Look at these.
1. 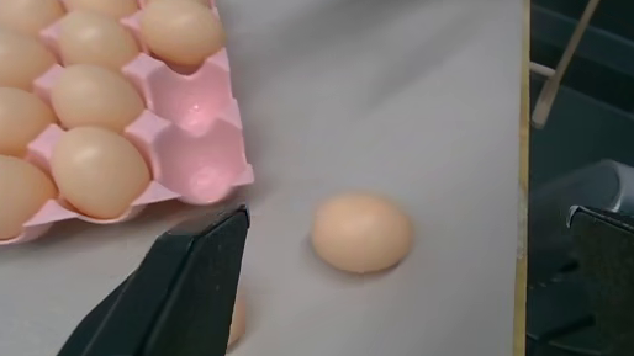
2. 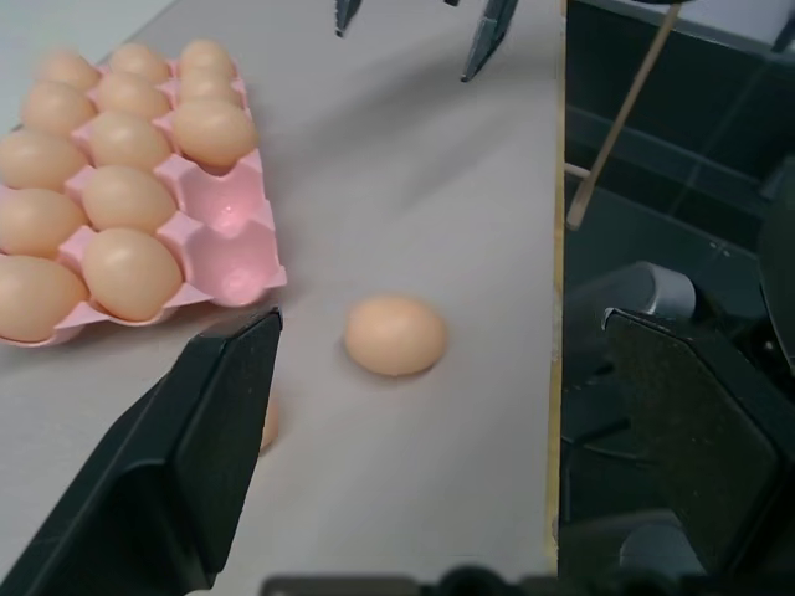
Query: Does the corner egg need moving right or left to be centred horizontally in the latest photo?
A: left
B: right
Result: B
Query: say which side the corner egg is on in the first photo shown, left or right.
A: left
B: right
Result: A
